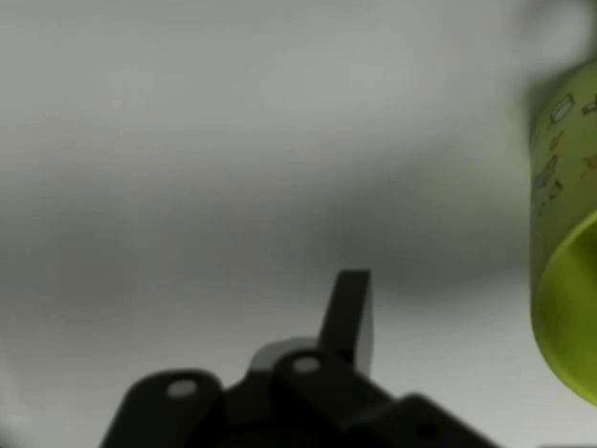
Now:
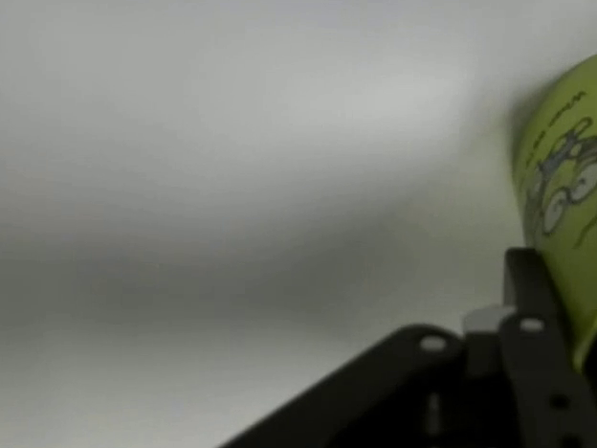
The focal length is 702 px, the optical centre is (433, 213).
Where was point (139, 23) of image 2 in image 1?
[372, 64]
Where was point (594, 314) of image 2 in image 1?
on the gripper
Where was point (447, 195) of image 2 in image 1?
hidden
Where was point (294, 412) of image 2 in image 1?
on the gripper
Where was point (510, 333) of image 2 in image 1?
on the gripper
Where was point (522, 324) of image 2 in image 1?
on the gripper
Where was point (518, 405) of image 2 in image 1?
on the gripper
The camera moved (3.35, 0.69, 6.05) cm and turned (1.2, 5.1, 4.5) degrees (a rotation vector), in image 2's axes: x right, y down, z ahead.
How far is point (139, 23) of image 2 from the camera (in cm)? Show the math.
In image 1: (372, 64)
Lens distortion: small
Corrected for the turn = (372, 64) rotated by (-1.2, -5.1, -4.5) degrees = (298, 85)
Shift in x = 298 - 139 = 159 px
Pixels from centre = 298 - 433 = -135 px
Depth = (focal length · move right - pixels from centre · move ahead) / shift = (702 · 3.35 - (-135) · 6.05) / 159 = (2351.7 - (-816.75)) / 159 = 3168.45 / 159 = 19.9 cm
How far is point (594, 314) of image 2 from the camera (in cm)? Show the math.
In image 1: it moves with the camera, so can't triangulate
Depth ≈ 12.8 cm
